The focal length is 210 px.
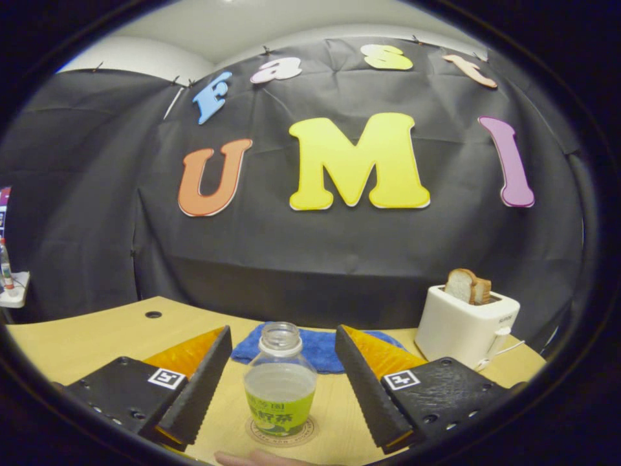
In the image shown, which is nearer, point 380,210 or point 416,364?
point 416,364

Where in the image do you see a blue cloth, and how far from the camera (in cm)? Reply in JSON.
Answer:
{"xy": [318, 345], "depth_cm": 39.0}

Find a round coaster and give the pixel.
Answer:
(283, 441)

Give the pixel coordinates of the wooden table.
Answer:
[92,336]

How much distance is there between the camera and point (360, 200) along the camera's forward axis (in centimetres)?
50.5

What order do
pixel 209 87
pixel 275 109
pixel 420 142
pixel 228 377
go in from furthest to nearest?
pixel 209 87
pixel 275 109
pixel 420 142
pixel 228 377

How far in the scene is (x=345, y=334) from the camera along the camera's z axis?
132mm

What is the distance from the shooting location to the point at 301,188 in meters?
0.558

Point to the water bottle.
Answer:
(280, 381)

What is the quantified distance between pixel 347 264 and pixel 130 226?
100.4 cm

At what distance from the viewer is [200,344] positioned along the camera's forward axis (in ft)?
0.334

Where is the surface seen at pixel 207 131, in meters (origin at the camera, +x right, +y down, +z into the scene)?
(-0.426, -0.503, 0.708)

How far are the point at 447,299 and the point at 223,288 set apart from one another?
0.614 metres

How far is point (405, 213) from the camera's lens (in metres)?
0.463

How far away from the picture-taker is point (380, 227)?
0.484 meters

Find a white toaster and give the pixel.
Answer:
[464,323]

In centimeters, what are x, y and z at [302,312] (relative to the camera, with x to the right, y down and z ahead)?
(-1.8, 24.9, 53.3)

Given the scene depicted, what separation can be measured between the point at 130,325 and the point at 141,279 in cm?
48.9

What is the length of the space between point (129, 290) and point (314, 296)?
0.919m

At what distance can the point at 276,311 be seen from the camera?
55.1 cm

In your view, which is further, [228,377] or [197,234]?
[197,234]

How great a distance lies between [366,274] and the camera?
1.590 ft
